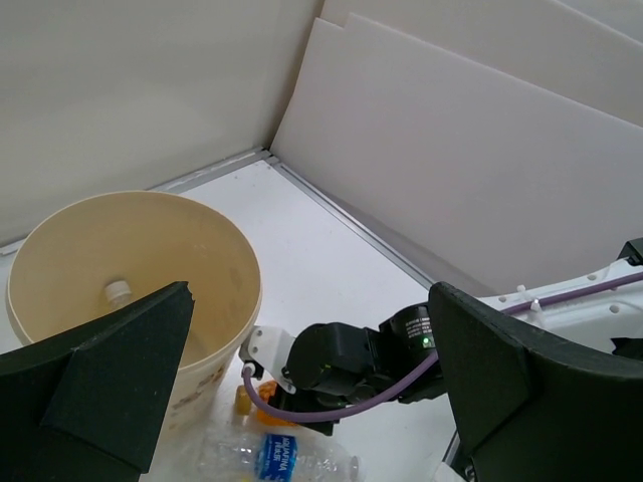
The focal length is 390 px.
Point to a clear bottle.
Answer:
(119, 291)

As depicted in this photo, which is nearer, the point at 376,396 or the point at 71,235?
the point at 376,396

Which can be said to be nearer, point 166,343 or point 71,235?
point 166,343

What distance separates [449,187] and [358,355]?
0.60 meters

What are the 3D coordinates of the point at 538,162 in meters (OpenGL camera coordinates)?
(0.409, 0.162, -0.746)

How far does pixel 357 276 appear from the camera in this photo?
0.83 metres

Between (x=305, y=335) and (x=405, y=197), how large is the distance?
615mm

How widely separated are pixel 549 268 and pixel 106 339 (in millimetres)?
881

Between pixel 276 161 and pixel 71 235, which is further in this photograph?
pixel 276 161

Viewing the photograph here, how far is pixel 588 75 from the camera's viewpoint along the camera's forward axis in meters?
0.66

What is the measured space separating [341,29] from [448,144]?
0.34 m

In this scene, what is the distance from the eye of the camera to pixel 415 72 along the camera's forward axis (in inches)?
31.71

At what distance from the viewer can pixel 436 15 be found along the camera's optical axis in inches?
29.46

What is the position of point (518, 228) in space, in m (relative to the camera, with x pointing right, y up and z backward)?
(0.403, 0.038, -0.809)

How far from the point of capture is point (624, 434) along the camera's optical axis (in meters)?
0.06

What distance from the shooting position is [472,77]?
0.75 meters

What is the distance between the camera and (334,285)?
0.79m

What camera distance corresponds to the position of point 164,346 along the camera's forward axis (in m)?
0.12

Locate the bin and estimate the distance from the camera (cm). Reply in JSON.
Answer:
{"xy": [217, 301], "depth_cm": 54.8}
